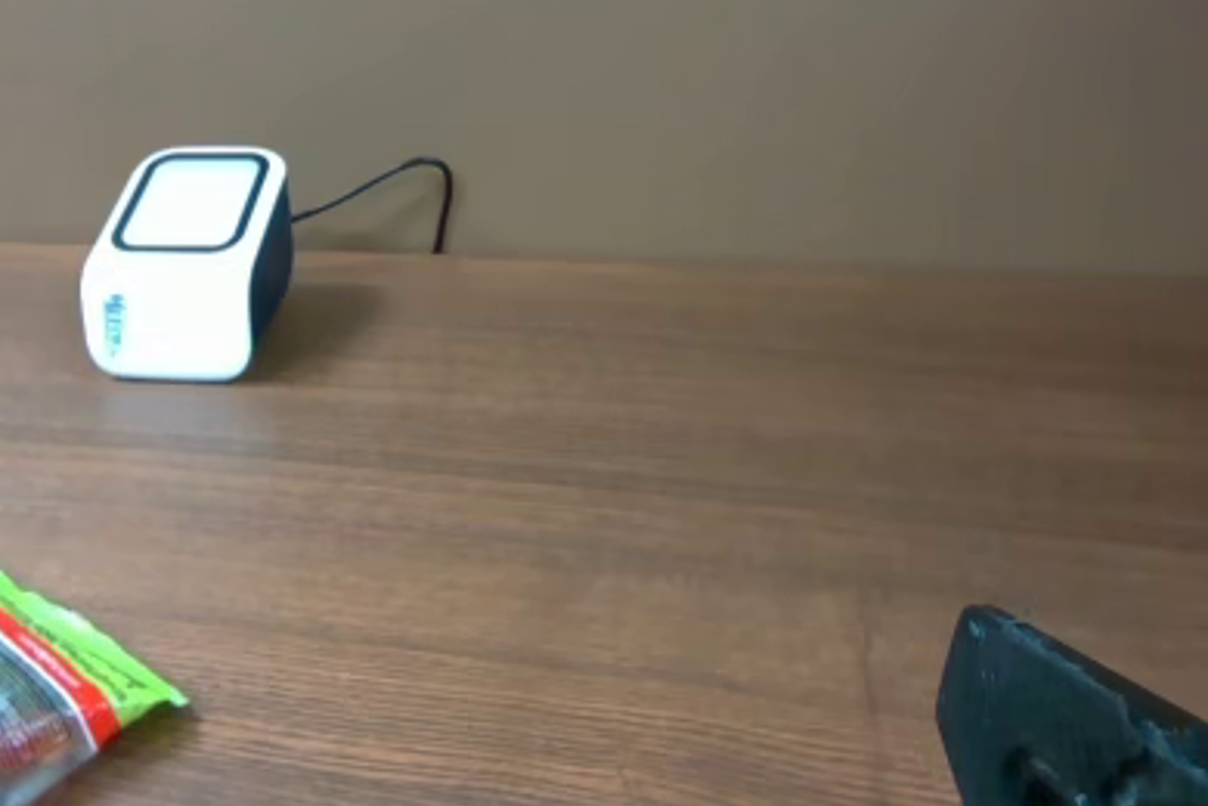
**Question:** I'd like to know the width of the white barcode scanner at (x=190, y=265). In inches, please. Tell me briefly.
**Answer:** 4.1 in wide.

